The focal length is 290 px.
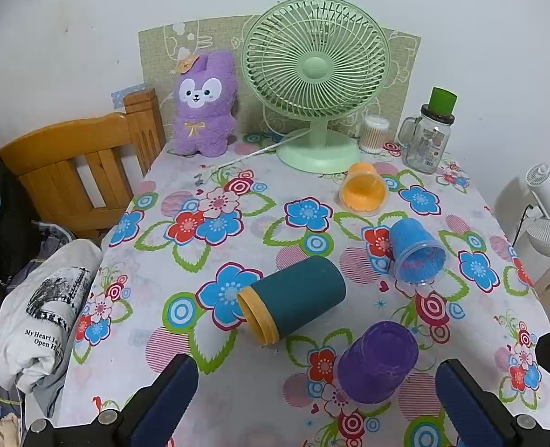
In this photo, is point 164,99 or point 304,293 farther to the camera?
point 164,99

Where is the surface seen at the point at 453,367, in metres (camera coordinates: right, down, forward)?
(0.066, 0.052, 0.082)

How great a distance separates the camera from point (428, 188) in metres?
0.521

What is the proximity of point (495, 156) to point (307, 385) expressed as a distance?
32.47 inches

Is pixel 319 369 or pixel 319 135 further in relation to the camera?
pixel 319 135

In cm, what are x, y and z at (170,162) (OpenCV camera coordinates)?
(-22.7, -13.7, 58.5)

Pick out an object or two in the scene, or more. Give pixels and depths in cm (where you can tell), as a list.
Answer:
- purple plush toy (203,106): 52.8 cm
- purple cup (378,362): 20.2 cm
- green desk fan (315,75): 37.4 cm
- cotton swab tub (374,134): 57.7 cm
- blue cup (415,251)
- orange cup (362,188): 45.1 cm

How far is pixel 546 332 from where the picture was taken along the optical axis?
10.72 inches

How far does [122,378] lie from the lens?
263 millimetres

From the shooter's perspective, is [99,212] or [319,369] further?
[99,212]

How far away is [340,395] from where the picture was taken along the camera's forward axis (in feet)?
0.822

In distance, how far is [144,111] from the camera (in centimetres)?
56.5

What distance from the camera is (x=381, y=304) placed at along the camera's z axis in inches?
13.01

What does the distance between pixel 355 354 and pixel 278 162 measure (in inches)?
16.68

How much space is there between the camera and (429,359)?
0.271 metres

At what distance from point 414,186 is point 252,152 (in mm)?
338

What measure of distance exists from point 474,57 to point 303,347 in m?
0.728

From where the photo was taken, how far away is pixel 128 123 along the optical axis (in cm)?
58.2
